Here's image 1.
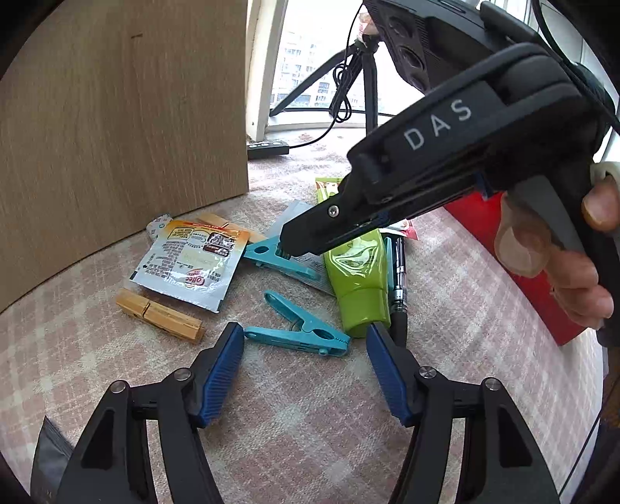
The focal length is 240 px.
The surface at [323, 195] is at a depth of 7.9 inches.
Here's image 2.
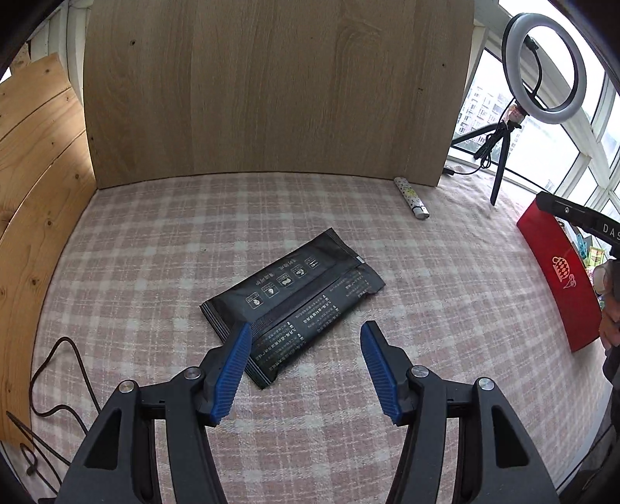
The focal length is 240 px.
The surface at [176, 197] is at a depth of 9.9 inches.
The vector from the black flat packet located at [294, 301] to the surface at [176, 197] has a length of 7.7 inches.
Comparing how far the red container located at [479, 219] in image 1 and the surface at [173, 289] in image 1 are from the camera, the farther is the red container located at [479, 219] in image 1.
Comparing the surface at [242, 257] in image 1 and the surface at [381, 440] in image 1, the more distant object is the surface at [242, 257] in image 1.
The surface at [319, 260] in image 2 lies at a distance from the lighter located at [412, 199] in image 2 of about 7.1 inches.
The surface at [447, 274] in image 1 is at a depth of 7.3 inches.
